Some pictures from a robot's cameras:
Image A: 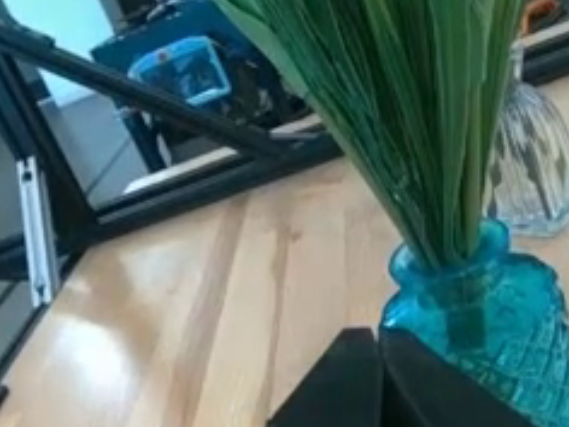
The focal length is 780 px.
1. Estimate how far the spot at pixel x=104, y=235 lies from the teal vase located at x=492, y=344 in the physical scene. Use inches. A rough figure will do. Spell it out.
Twenty-five inches
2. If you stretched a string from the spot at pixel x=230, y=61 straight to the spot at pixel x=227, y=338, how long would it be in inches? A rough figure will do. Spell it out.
Ninety-three inches
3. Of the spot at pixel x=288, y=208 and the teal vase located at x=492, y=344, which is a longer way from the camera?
The spot at pixel x=288, y=208
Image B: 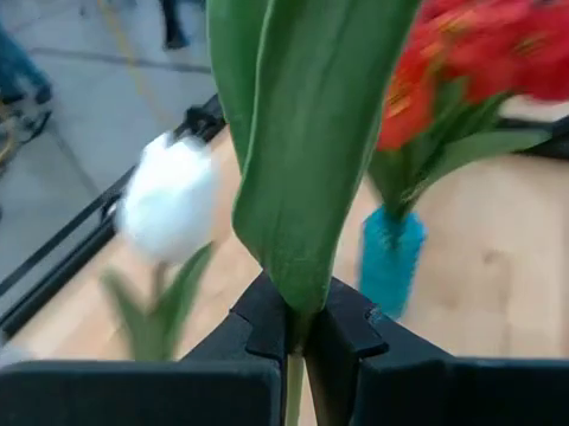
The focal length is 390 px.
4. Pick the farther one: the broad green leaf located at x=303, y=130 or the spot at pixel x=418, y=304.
The spot at pixel x=418, y=304
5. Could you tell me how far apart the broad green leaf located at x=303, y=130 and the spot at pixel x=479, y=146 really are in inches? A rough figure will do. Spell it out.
Eight inches
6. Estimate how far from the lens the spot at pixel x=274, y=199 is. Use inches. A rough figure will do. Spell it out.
Three inches
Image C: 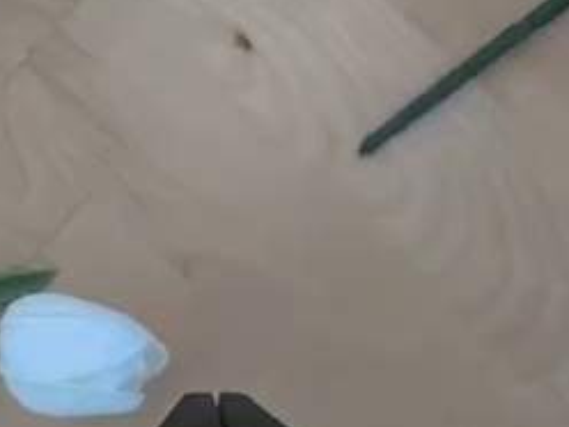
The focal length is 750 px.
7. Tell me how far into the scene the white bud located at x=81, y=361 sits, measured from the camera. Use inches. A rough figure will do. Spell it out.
Eight inches
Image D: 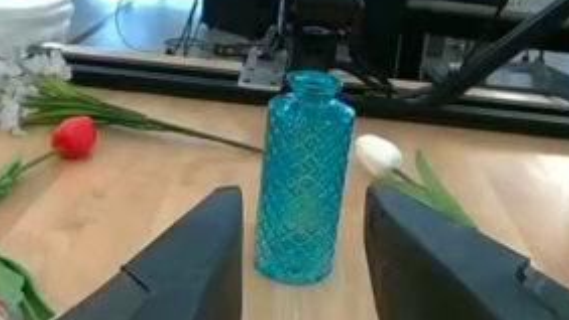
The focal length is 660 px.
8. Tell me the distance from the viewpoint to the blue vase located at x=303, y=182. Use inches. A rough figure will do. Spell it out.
Sixteen inches
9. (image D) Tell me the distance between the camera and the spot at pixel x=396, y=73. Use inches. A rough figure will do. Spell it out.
Fifty-two inches
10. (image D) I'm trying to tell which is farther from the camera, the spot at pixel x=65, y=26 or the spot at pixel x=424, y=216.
The spot at pixel x=65, y=26
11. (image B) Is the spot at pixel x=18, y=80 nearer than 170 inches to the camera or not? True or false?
True
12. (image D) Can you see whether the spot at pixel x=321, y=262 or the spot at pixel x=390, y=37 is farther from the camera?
The spot at pixel x=390, y=37
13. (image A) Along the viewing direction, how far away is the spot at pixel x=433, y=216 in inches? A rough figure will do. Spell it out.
Eight inches
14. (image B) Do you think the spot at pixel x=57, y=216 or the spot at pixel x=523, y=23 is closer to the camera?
The spot at pixel x=523, y=23
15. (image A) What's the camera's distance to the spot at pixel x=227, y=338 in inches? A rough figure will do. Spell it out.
Twenty inches
